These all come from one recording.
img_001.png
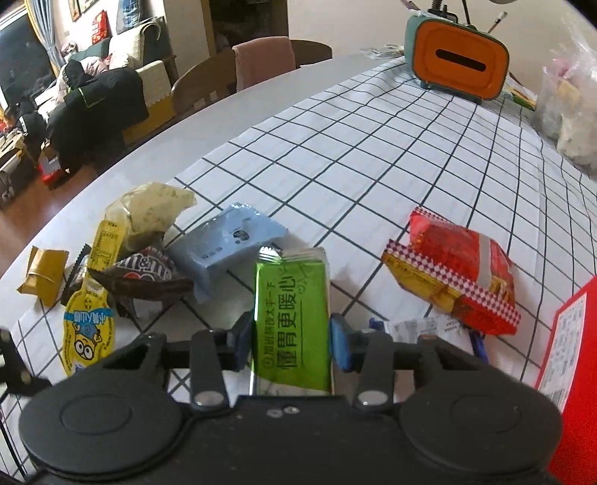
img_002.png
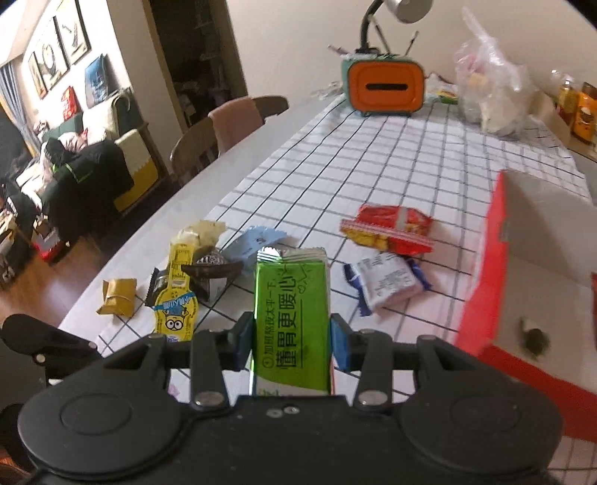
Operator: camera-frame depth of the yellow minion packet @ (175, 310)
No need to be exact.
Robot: 27 cm.
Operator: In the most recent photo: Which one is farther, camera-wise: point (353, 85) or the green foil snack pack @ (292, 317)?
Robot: Point (353, 85).
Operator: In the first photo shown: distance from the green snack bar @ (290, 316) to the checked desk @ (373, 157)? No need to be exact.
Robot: 21 cm.
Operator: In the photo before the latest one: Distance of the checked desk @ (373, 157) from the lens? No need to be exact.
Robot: 27 cm.
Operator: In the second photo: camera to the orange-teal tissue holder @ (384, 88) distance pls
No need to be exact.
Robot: 53 cm.
